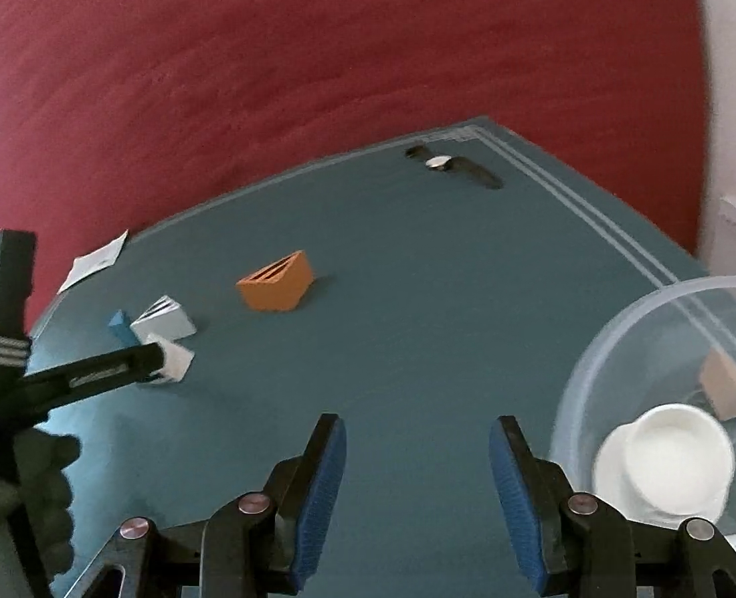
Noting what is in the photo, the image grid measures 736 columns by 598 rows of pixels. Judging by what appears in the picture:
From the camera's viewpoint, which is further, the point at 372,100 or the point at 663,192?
the point at 663,192

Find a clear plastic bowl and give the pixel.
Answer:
(635,332)

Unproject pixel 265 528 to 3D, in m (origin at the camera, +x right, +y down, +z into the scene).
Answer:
(-0.021, 0.045, 0.071)

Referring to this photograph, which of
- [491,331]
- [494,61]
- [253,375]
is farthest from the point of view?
[494,61]

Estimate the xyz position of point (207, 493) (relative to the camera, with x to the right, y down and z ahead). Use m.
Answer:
(-0.091, 0.105, 0.198)

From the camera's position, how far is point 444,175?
444 mm

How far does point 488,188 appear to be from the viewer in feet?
1.282

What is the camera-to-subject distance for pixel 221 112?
22.21 inches

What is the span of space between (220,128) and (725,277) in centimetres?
64.6

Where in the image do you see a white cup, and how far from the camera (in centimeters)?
[678,456], 12.0 centimeters

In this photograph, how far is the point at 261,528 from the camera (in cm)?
7.0

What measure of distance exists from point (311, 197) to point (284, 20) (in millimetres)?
287

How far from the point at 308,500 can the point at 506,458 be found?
1.90 inches

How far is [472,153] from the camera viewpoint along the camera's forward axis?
1.578 ft

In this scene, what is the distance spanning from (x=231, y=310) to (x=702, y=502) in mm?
344

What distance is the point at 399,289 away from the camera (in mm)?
297

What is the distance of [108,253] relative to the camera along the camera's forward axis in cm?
59.4

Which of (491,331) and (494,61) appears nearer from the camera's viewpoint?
(491,331)

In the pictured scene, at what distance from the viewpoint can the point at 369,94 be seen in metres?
0.570
